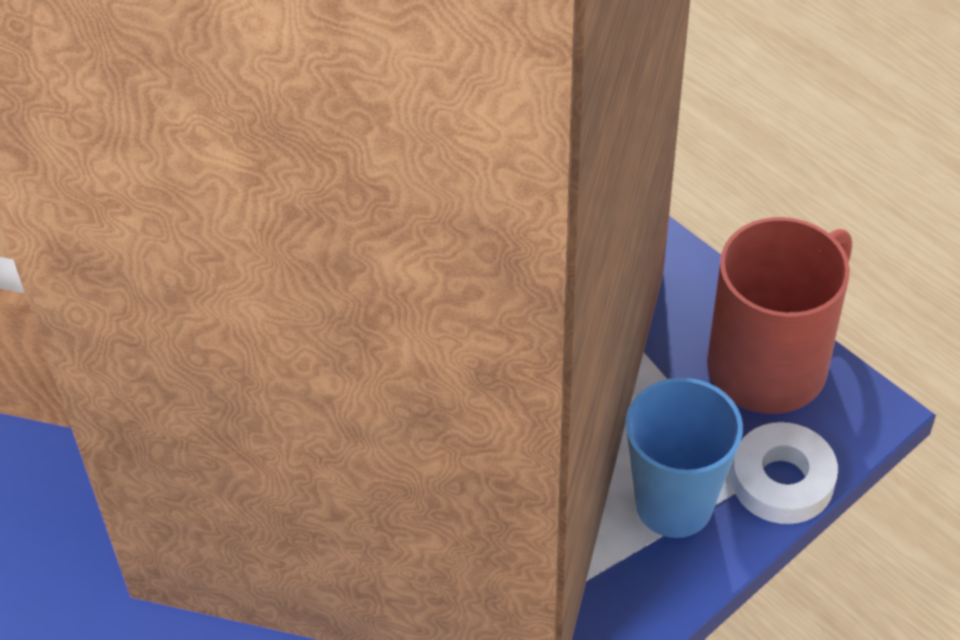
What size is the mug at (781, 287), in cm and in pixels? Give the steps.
Actual size: about 13.9 cm
Opposite edges: (760, 412), (793, 218)
Apparent size = sqrt((793 - 760)^2 + (412 - 218)^2) = 197 px
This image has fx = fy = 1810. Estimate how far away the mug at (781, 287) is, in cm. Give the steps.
Distance from the camera = focal length * actual size / apparent size = 1810 * 13.9 / 197 = 127.7 cm
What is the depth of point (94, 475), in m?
1.078
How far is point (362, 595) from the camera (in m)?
1.112
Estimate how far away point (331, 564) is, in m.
1.091
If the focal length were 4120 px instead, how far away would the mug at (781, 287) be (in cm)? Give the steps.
Distance from the camera = focal length * actual size / apparent size = 4120 * 13.9 / 197 = 290.7 cm
